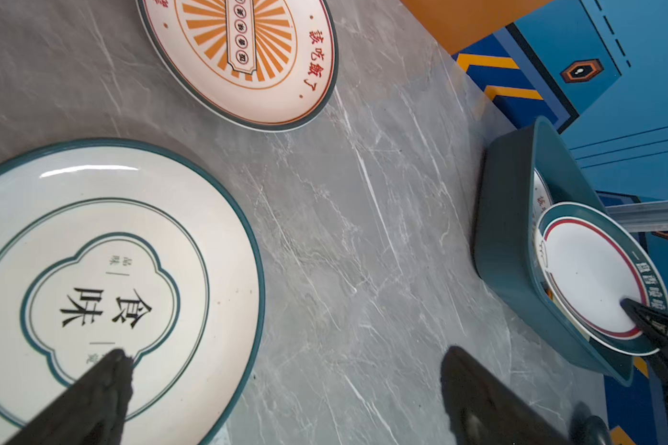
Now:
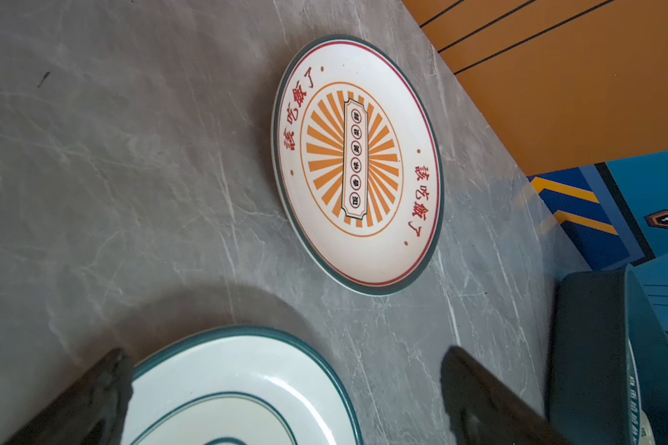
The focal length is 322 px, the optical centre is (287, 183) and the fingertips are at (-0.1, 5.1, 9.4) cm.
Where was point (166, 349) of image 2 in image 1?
[46, 148]
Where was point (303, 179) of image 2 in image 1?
[181, 34]
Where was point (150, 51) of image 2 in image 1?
out of view
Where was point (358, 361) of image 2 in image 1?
[260, 193]
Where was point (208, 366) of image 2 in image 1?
[95, 172]
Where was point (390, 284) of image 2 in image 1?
[283, 124]
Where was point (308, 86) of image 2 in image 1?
out of view
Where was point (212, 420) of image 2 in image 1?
[109, 218]
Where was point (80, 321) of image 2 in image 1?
out of view
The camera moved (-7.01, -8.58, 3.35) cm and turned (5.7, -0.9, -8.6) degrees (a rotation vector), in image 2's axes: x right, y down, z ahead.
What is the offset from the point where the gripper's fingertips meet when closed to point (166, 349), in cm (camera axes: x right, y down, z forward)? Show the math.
Same point in image 1: (46, 148)
Lens distortion: small
With the camera's turn undone = (46, 148) rotated by (-5.7, 0.9, 8.6) degrees = (62, 146)
Disparity in y = 146 - 349 = -203 px
Pixels from centre = 146 - 183 = -37 px
Depth = (focal length * move down - pixels from centre * move ahead) / disparity = (322 * (-8.58) - (-37) * 3.35) / (-203) = (-2762.76 - (-123.95)) / (-203) = -2638.81 / (-203) = 13.0 cm
Right of the camera: about -4.9 cm
Down from the camera: about 6.3 cm
Offset = (right, down, depth) - fingertips = (-4.9, 6.3, 13.0) - (-0.1, 5.1, 9.4) = (-4.8, 1.2, 3.6) cm
If I closed now, would that point be between the fingertips? no
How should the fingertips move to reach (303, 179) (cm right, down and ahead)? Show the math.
Same point in image 1: (181, 34)
Lens distortion: small, but non-square pixels can throw off triangulation
Estimated depth: about 21.5 cm
Right of the camera = (x - centre x) * depth / focal length = (303 - 287) * 21.5 / 322 = 1.1 cm
Down from the camera = (y - centre y) * depth / focal length = (179 - 183) * 21.5 / 322 = -0.3 cm
Offset = (right, down, depth) - fingertips = (1.1, -0.3, 21.5) - (-0.1, 5.1, 9.4) = (1.2, -5.4, 12.1) cm
If I closed now, would that point be between the fingertips? no
